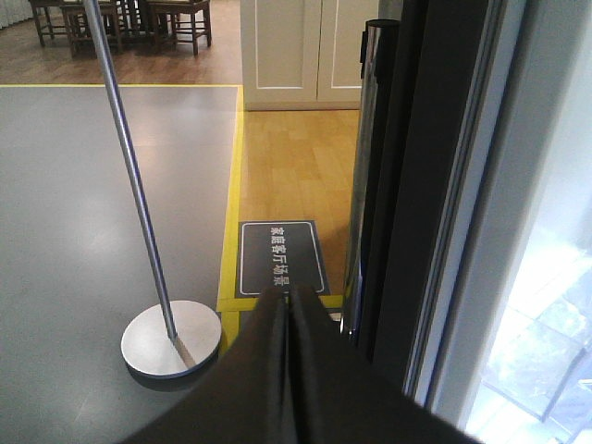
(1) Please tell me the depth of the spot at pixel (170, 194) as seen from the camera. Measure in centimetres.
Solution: Its depth is about 210.9 centimetres.
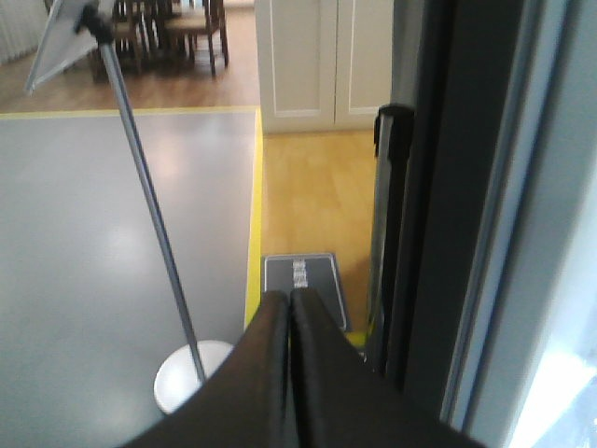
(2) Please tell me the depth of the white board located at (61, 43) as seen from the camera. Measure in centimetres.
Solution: Its depth is about 79.3 centimetres.
